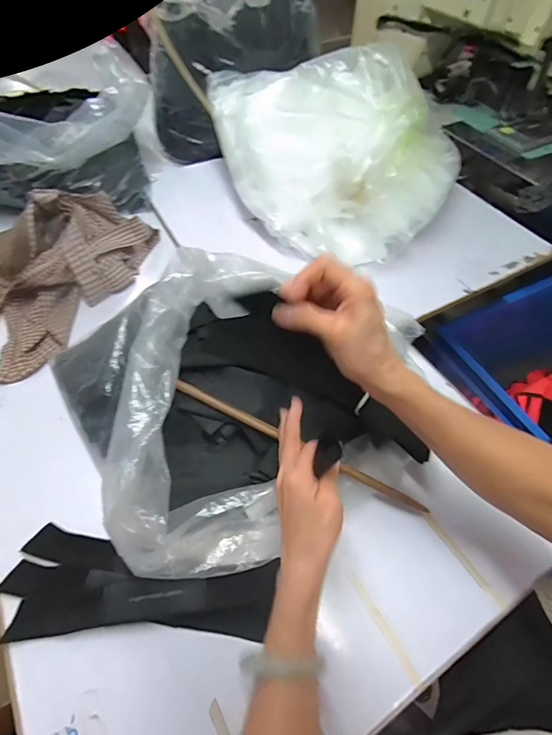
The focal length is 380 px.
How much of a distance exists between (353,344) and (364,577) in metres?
0.27

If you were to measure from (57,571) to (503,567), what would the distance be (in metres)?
0.49

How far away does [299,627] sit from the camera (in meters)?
0.30

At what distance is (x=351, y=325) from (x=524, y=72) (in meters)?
0.85

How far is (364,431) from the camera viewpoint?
0.48 metres

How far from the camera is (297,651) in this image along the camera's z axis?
0.29 metres

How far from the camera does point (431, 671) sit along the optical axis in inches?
14.64

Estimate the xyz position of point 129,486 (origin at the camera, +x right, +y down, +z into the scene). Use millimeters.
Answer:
(-142, 116, 369)

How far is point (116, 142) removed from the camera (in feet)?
2.39

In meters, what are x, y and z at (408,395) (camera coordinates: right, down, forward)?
(0.111, 0.023, 0.319)

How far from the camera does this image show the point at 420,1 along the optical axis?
0.82m

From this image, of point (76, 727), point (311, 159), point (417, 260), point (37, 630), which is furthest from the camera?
point (417, 260)

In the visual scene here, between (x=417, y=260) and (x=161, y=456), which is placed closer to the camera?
(x=161, y=456)

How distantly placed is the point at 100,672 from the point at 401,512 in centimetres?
35.2

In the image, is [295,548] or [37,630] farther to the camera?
[37,630]

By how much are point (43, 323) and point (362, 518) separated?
55.2cm

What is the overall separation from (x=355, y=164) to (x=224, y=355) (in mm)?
350

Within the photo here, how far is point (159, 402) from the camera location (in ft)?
1.24

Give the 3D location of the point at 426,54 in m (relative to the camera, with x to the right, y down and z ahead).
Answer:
(0.350, -0.729, 0.883)

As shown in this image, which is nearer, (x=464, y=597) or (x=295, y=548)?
(x=295, y=548)

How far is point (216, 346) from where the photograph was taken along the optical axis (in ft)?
1.70

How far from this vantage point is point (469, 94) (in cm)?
88.4

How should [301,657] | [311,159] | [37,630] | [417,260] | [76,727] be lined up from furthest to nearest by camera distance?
[417,260] > [311,159] > [37,630] > [76,727] > [301,657]
